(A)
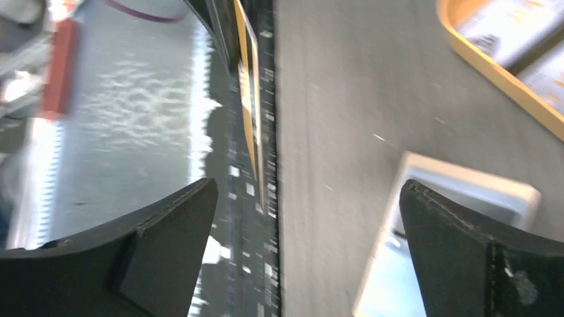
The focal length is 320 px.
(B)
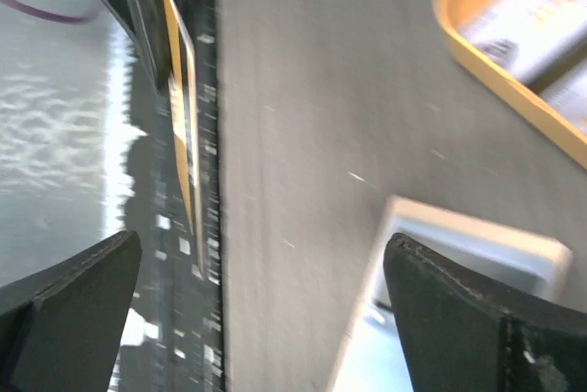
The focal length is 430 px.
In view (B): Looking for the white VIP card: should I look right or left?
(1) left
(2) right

(2)

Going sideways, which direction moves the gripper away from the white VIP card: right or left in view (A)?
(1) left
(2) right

(1)

